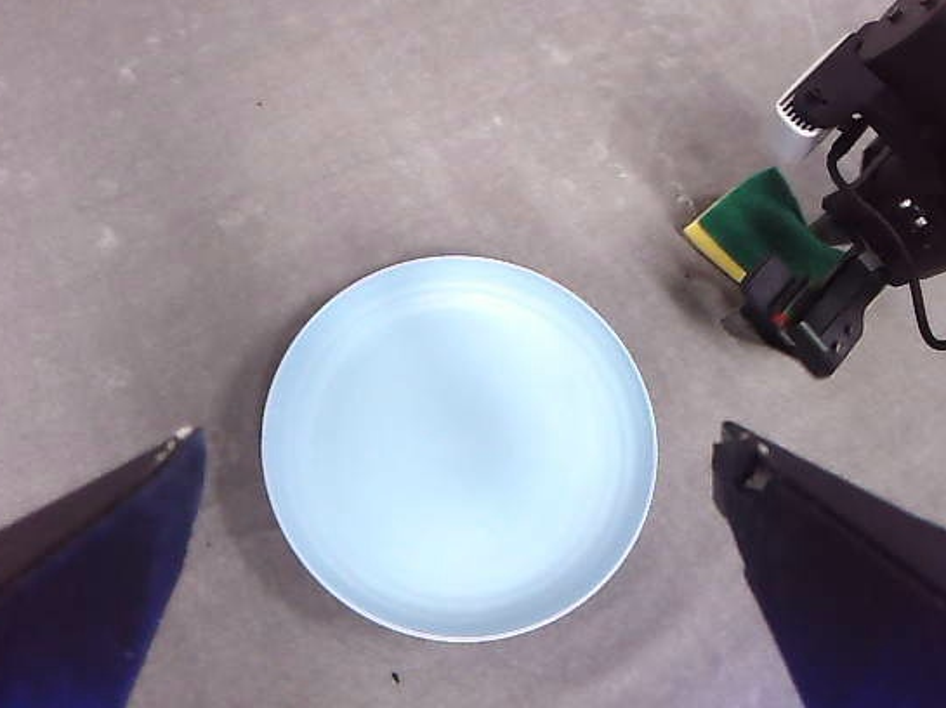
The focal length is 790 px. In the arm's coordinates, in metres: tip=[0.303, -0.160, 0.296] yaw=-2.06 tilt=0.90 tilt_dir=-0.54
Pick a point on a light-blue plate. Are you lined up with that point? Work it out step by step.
Light-blue plate: pixel (410, 420)
Where the gripper would land if lowered vertically: (427, 655)
Gap right in the image ≈ -0.012 m
Gap up in the image ≈ 0.114 m
Image right, in the arm's axes = (cos(yaw), sin(yaw)) = (cos(-2.06), sin(-2.06)) = (-0.470, -0.883)
Image up, in the arm's axes = (-sin(yaw), cos(yaw)) = (0.883, -0.470)
Move = gap right × image right + gap up × image up = -0.012 × (-0.470, -0.883) + 0.114 × (0.883, -0.470) = (0.106, -0.043) m
New position = tip + move = (0.303, -0.160) + (0.106, -0.043) = (0.409, -0.203) m
Distance to move = √(0.106² + (-0.043)²) = 0.114 m
Lined up (within 0.02 m)? 0.114 ≥ 0.02, so no
